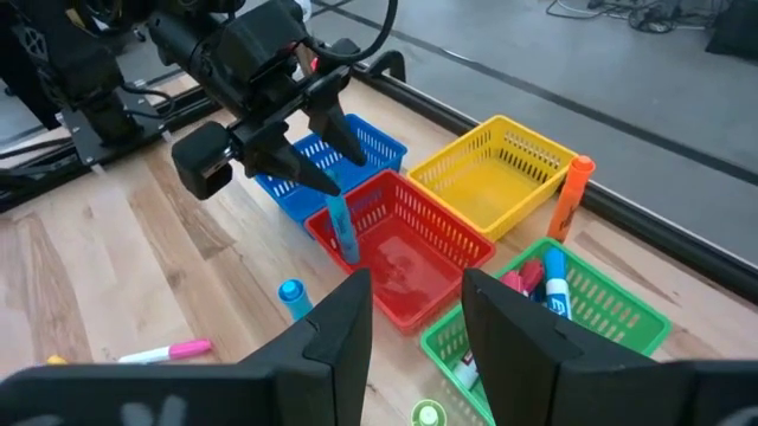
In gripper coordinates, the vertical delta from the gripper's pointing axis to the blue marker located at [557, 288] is 4 in down.
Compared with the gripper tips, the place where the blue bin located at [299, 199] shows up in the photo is higher.
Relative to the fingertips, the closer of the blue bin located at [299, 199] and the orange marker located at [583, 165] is the orange marker.
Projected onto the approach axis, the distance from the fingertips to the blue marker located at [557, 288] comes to 7 in.
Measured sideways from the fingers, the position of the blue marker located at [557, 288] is 5 in to the right.
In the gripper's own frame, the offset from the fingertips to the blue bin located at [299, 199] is 4 in to the left, 4 in down and 14 in forward.
